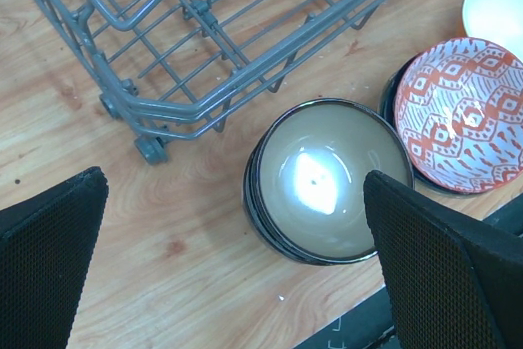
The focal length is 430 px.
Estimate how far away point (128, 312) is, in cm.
34.3
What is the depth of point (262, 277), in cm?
36.1
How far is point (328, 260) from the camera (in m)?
0.28
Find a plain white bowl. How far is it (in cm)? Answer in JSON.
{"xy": [518, 16], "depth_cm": 43.7}
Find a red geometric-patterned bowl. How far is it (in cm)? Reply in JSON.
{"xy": [467, 94], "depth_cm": 36.7}
